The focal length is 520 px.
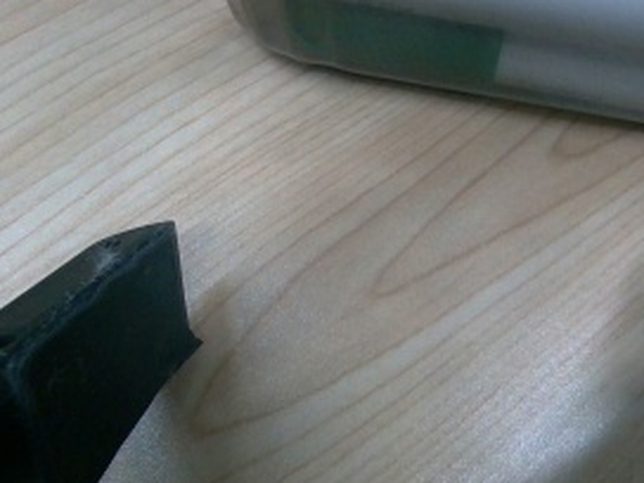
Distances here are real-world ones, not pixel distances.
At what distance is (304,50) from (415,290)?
0.059 meters

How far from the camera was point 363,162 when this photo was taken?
0.375ft

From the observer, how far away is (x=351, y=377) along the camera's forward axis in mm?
97

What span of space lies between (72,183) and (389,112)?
0.072 metres

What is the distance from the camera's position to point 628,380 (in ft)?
0.298

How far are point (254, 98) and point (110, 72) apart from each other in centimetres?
3.7

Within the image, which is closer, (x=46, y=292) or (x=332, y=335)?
(x=46, y=292)

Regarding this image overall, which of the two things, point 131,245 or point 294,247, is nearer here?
point 131,245

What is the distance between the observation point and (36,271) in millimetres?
112

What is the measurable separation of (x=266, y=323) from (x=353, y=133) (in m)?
0.047

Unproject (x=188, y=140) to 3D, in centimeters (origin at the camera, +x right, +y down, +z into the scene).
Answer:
(-3.0, -2.3, 12.1)

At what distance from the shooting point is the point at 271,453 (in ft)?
0.308

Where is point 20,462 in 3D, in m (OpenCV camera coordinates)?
(-0.032, 0.024, 0.060)

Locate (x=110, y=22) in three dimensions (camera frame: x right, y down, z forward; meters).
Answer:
(-0.054, -0.056, 0.137)

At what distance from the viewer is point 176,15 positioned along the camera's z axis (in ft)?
0.447

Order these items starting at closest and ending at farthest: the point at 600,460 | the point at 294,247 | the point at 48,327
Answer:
the point at 48,327, the point at 600,460, the point at 294,247

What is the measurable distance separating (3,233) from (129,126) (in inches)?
1.34

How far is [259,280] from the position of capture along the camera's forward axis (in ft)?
0.349

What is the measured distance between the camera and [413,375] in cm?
9.6

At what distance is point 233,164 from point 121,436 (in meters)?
0.062

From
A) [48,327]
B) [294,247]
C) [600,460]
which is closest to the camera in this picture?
[48,327]

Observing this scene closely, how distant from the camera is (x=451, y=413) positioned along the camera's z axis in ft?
0.304

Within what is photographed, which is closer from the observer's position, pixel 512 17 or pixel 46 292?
pixel 46 292
